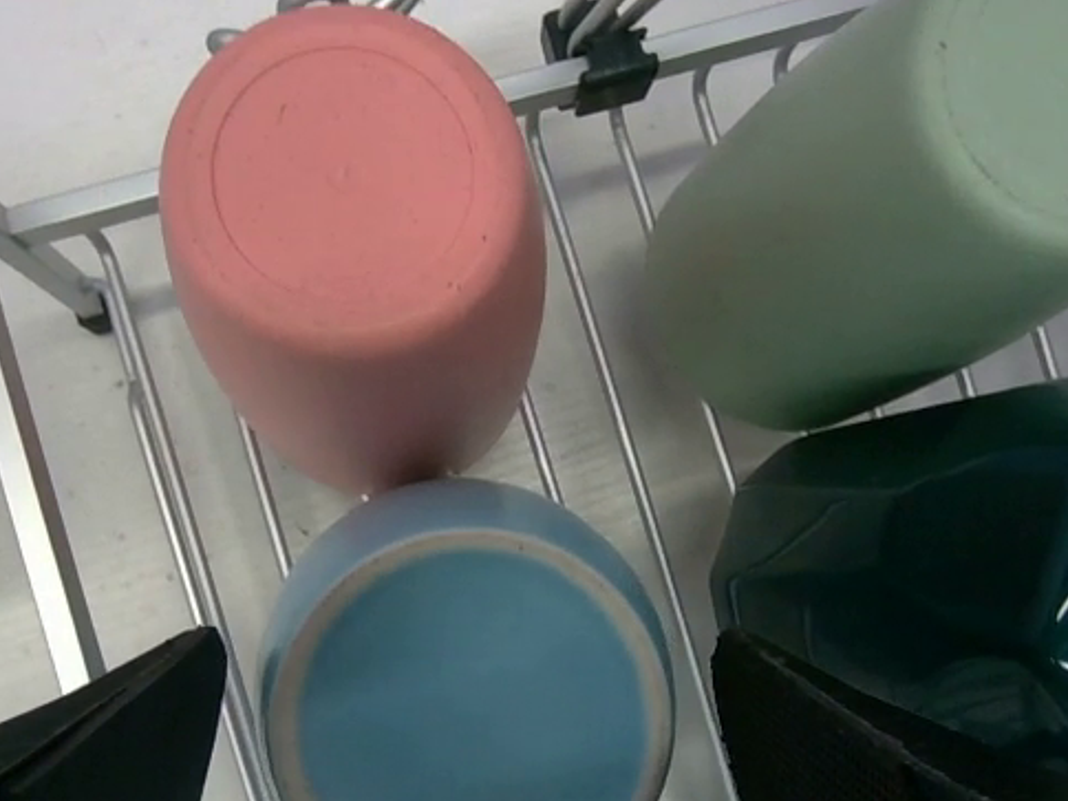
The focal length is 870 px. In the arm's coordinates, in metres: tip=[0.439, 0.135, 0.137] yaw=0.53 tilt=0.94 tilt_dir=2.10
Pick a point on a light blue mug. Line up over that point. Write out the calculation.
Light blue mug: at (466, 660)
Where the gripper would land: (464, 636)
Gap right in the image ≈ 0.000 m
Gap up in the image ≈ -0.002 m
Image right, in the arm's axes = (cos(yaw), sin(yaw)) = (cos(0.53), sin(0.53)) = (0.863, 0.506)
Image up, in the arm's axes = (-sin(yaw), cos(yaw)) = (-0.506, 0.863)
Move = gap right × image right + gap up × image up = 0.000 × (0.863, 0.506) + (-0.002) × (-0.506, 0.863) = (0.001, -0.002) m
Target = tip + move = (0.439, 0.135) + (0.001, -0.002) = (0.440, 0.133) m
Length of the move = √(0.001² + (-0.002)²) = 0.002 m
Lined up before the move (within 0.02 m)? 0.002 < 0.02, so yes
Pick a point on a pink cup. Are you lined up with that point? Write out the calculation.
Pink cup: at (354, 221)
Where the gripper would land: (464, 636)
Gap right in the image ≈ -0.016 m
Gap up in the image ≈ 0.059 m
Image right, in the arm's axes = (cos(yaw), sin(yaw)) = (cos(0.53), sin(0.53)) = (0.863, 0.506)
Image up, in the arm's axes = (-sin(yaw), cos(yaw)) = (-0.506, 0.863)
Move = gap right × image right + gap up × image up = -0.016 × (0.863, 0.506) + 0.059 × (-0.506, 0.863) = (-0.044, 0.043) m
Target = tip + move = (0.439, 0.135) + (-0.044, 0.043) = (0.395, 0.178) m
Length of the move = √((-0.044)² + 0.043²) = 0.062 m
Lined up (within 0.02 m)? 0.062 ≥ 0.02, so no
